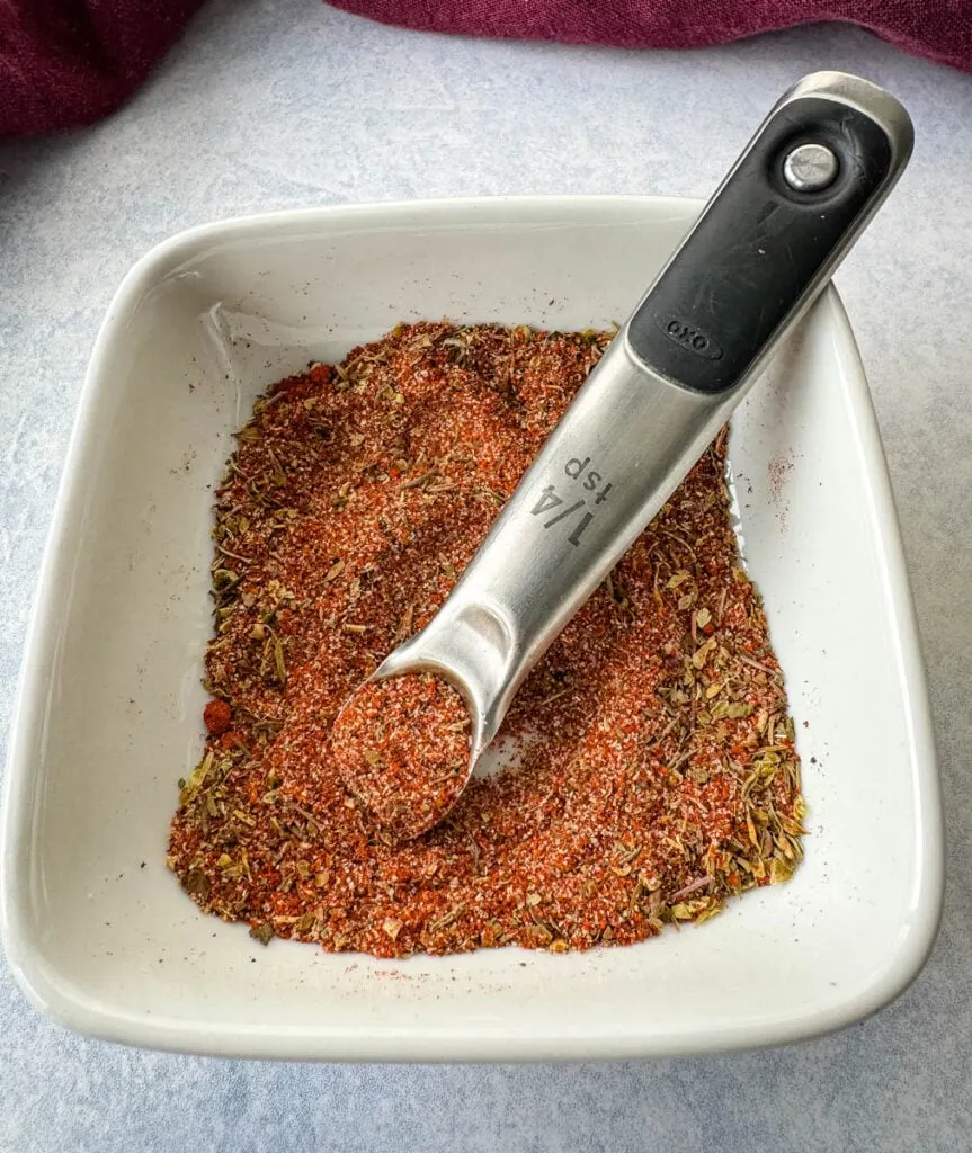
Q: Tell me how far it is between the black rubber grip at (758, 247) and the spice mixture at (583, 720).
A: 0.066 m.
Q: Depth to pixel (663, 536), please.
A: 0.233 m.
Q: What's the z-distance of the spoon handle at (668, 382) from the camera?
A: 0.205 m.
